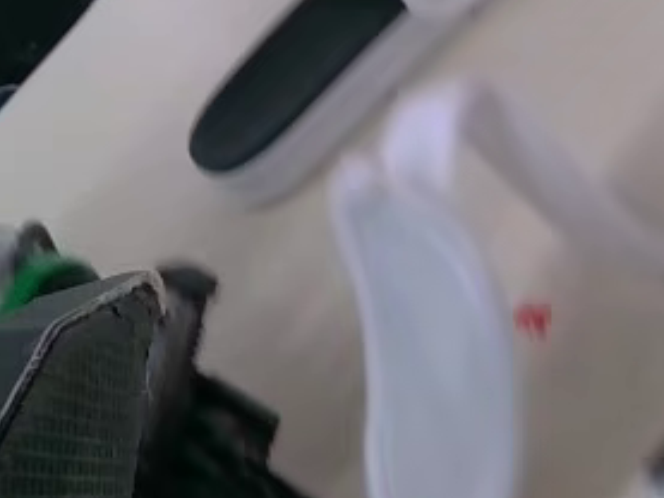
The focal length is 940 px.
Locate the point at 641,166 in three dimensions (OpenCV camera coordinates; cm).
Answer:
(9.2, -2.5, 27.3)

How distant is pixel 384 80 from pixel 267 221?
0.076 metres

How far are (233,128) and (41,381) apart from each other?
1.122 feet

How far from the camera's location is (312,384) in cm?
31.7

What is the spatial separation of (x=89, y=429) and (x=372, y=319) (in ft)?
0.357

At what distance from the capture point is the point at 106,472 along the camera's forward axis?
8.7 cm

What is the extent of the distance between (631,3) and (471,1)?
0.068 metres

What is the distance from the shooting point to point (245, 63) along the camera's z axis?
17.04 inches

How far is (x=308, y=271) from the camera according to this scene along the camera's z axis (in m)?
0.356

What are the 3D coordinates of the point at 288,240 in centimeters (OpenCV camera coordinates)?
(-1.7, -0.4, 37.6)

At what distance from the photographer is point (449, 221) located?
18.1cm

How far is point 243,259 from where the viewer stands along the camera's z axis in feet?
1.280

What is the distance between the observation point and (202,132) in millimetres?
427

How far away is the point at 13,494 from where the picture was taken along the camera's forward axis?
69mm

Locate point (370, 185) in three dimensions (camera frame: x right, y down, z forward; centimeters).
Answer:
(0.8, -1.3, 19.0)

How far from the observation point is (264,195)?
390mm
